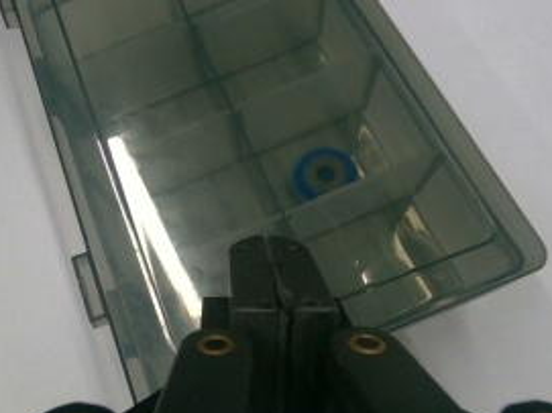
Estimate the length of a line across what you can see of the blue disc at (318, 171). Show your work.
Actual size: about 2.7 cm
Opposite edges: (294, 182), (350, 157)
Apparent size = sqrt((350 - 294)^2 + (182 - 157)^2) = 61 px
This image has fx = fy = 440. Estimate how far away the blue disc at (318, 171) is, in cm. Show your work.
Distance from the camera = focal length * actual size / apparent size = 440 * 2.7 / 61 = 19.5 cm
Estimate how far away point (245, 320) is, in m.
0.077
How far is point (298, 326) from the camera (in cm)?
7.7
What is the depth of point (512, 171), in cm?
19.6
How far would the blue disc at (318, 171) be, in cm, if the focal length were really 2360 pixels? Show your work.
Distance from the camera = focal length * actual size / apparent size = 2360 * 2.7 / 61 = 104.5 cm
